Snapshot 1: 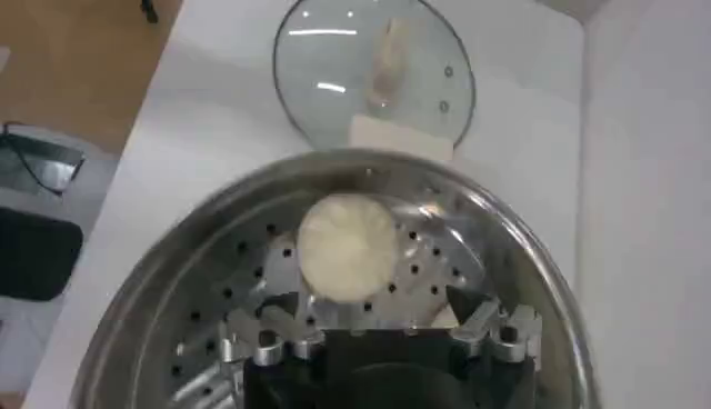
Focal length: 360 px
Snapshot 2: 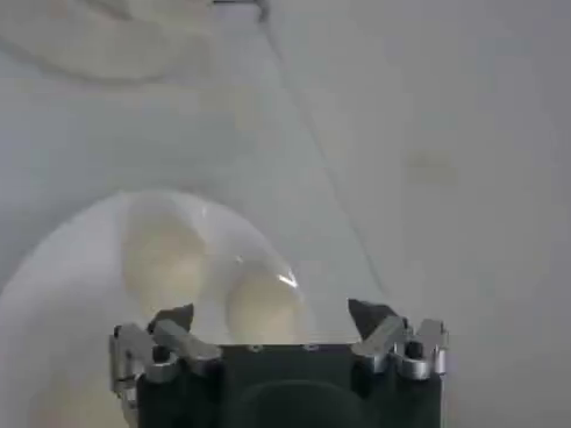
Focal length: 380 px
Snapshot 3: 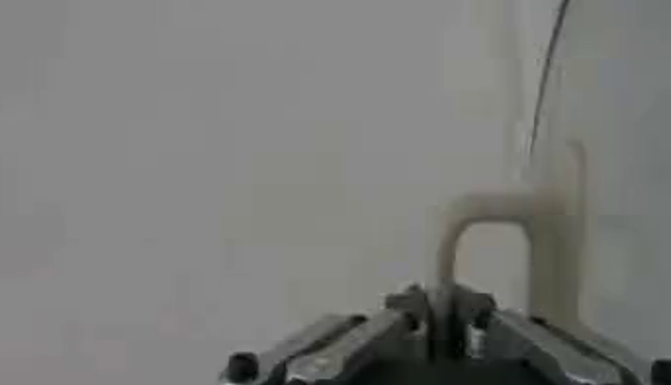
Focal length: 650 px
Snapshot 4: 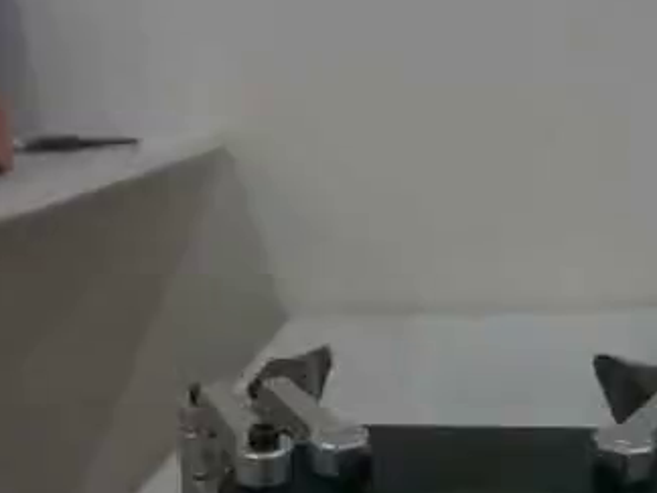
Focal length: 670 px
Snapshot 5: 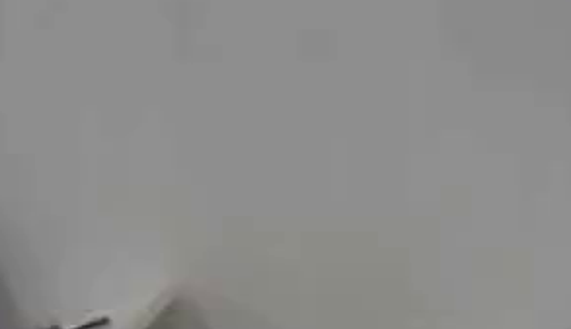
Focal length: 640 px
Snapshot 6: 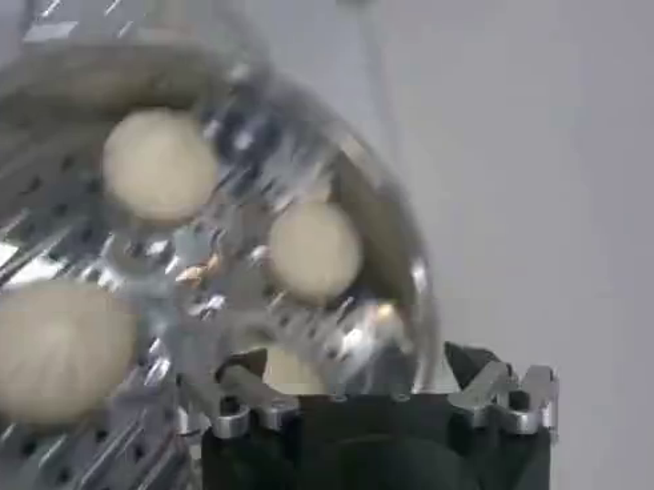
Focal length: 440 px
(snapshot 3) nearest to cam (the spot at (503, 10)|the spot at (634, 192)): the spot at (634, 192)
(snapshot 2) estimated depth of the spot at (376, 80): 55.7 cm
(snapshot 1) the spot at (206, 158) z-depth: 42.7 cm
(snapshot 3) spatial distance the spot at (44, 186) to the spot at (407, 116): 29.7 cm
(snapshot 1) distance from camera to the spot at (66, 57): 101.5 cm
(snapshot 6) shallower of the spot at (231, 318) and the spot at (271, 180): the spot at (231, 318)
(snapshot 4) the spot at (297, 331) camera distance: 74.4 cm
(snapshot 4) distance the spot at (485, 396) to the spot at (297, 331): 25.9 cm
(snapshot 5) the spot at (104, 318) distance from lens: 66.9 cm
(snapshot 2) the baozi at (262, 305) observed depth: 41.1 cm
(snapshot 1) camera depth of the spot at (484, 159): 51.1 cm
